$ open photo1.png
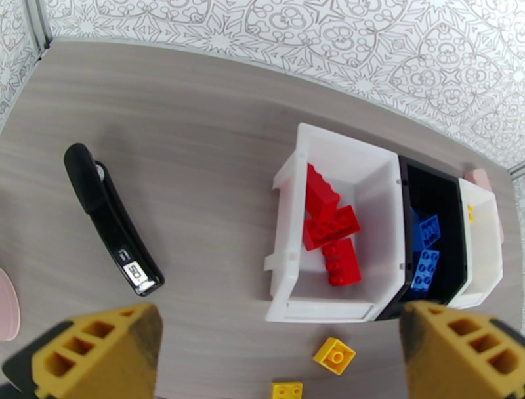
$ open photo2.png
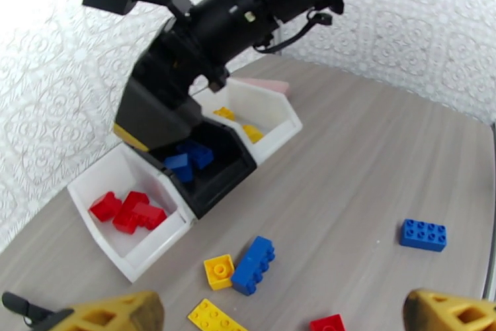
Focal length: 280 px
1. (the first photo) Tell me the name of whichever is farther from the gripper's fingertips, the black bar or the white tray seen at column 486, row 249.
The white tray
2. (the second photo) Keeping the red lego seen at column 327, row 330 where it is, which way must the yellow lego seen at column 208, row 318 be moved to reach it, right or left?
Right
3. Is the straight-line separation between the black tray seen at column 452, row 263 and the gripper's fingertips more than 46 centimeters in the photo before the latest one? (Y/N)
N
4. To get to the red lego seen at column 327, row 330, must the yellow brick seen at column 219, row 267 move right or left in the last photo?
Right
